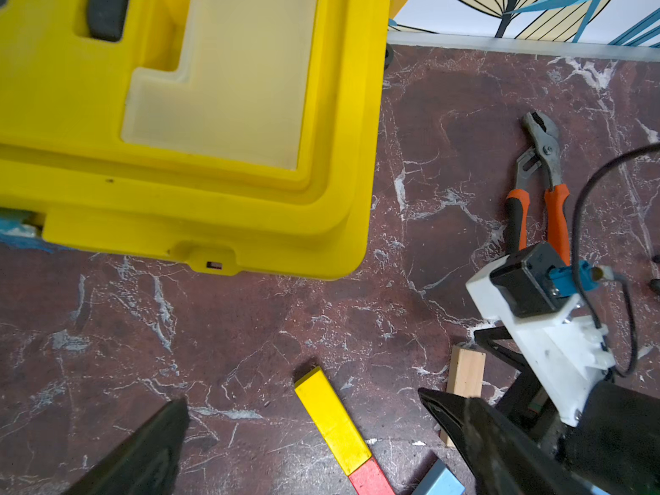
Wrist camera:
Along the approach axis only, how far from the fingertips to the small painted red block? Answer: ~0.084 m
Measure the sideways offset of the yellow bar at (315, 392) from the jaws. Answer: left: 0.009 m
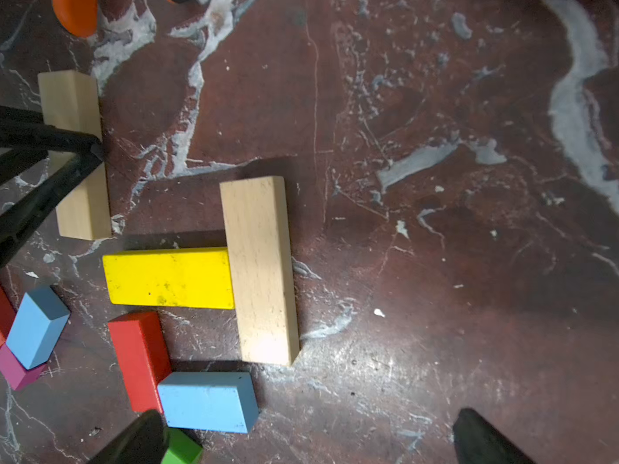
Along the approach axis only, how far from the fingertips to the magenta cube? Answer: ~0.108 m
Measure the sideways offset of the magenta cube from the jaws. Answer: left: 0.234 m
